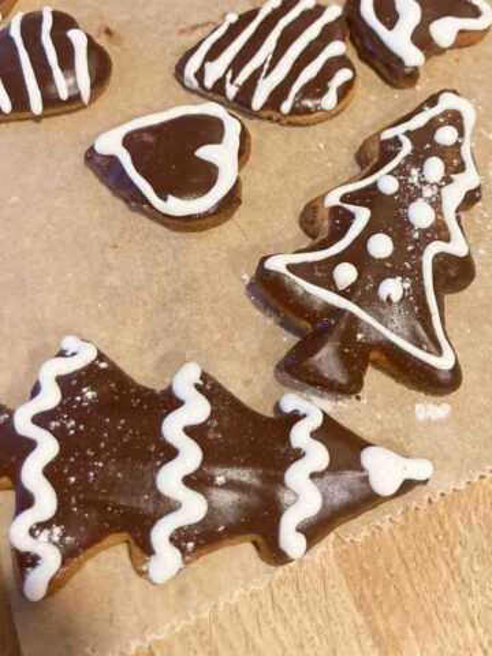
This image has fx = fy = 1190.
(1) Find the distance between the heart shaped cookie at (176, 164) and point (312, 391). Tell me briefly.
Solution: Close to 0.080 m.
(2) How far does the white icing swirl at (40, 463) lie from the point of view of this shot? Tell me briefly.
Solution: It's about 0.327 m away.
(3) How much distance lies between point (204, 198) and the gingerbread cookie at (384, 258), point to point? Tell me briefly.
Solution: Best guess: 0.057 m.
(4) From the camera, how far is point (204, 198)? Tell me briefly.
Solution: Depth: 0.357 m.
